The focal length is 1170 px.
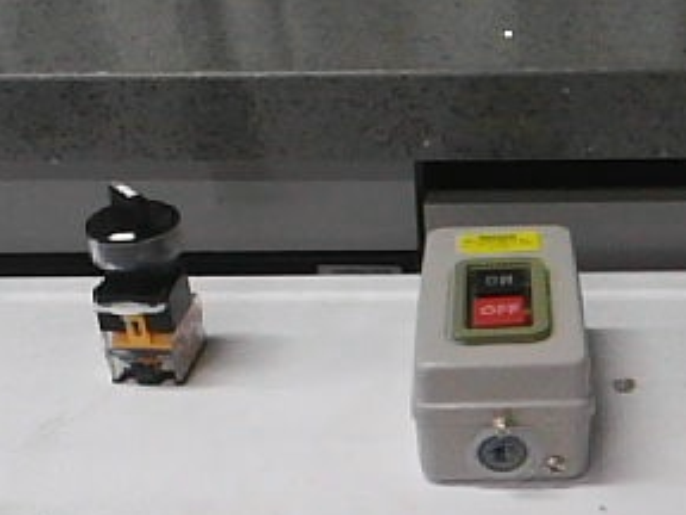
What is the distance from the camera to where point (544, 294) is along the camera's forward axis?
39.7 centimetres

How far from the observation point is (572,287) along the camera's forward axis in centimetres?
40.3

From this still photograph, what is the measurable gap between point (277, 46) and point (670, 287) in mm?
199

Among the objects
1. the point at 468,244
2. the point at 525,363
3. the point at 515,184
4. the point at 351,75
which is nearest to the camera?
the point at 525,363

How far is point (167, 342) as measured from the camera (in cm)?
44.9

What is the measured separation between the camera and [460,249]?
1.428ft

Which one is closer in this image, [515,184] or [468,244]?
[468,244]

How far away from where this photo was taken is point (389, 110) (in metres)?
0.488

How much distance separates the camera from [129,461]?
418 mm

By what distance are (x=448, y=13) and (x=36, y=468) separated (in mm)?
280

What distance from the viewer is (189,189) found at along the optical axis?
529mm

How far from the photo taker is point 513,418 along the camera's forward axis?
37.1cm

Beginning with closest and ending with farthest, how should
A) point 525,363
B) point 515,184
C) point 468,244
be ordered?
point 525,363 → point 468,244 → point 515,184

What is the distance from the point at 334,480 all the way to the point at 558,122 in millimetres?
180

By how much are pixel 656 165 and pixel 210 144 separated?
0.634 feet

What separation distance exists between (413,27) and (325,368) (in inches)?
6.76

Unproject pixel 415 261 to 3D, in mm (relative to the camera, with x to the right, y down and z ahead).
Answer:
(33, 2, 536)

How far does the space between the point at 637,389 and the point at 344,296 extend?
0.460 ft

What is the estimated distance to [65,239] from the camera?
547mm

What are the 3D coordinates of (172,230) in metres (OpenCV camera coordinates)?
(-0.062, -0.010, 0.442)

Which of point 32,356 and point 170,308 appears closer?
point 170,308

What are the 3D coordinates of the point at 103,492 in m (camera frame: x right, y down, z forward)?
(-0.081, 0.080, 0.404)

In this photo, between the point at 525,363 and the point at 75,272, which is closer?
the point at 525,363
